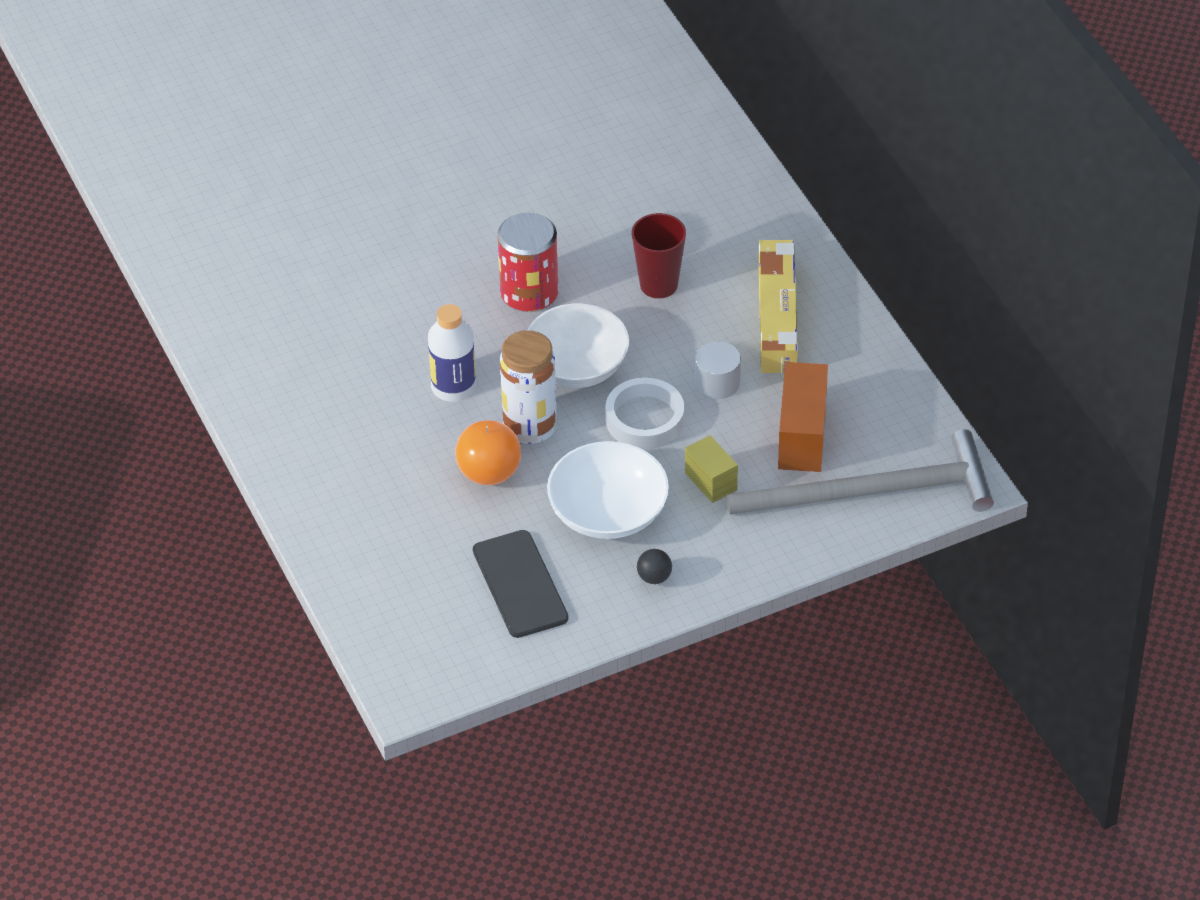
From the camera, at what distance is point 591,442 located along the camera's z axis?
177.79 inches

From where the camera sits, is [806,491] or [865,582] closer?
[806,491]

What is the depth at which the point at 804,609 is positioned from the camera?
5.33 metres

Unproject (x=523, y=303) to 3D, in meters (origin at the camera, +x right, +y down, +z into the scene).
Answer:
(-0.096, -0.184, 4.646)

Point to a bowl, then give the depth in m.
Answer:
(607,489), 4.460 m

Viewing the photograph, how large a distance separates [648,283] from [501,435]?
34.4 centimetres

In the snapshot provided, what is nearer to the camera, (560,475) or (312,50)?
(560,475)

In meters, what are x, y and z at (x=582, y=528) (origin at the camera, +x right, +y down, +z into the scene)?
(-0.021, 0.093, 4.371)

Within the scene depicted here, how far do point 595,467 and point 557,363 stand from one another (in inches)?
7.43

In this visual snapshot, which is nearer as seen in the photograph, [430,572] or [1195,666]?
[430,572]

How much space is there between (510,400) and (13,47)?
1.00m

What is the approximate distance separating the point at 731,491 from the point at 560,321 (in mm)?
333

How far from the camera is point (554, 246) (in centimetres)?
460.0

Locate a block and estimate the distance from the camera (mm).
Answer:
[802,417], 4446 mm

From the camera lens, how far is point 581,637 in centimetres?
431.6

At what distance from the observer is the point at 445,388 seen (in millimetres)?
4547

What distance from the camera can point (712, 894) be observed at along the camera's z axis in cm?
500.2

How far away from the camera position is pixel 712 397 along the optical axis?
4559mm

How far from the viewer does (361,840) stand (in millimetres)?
5069
